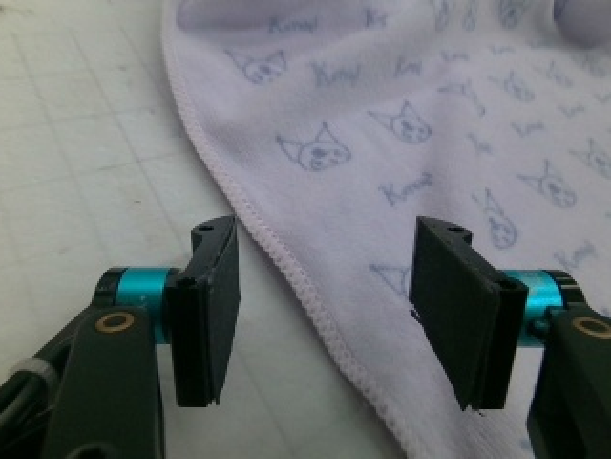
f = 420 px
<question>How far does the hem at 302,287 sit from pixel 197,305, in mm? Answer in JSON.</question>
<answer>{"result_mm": 39}</answer>
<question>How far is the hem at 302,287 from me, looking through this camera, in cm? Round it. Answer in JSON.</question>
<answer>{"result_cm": 10}</answer>
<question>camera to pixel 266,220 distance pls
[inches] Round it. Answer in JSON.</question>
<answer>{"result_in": 5}</answer>
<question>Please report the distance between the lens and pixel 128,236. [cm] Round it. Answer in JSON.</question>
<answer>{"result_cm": 12}</answer>
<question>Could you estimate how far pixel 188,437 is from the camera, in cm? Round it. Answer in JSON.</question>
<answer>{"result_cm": 9}</answer>
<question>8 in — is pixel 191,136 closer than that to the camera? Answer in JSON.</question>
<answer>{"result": true}</answer>
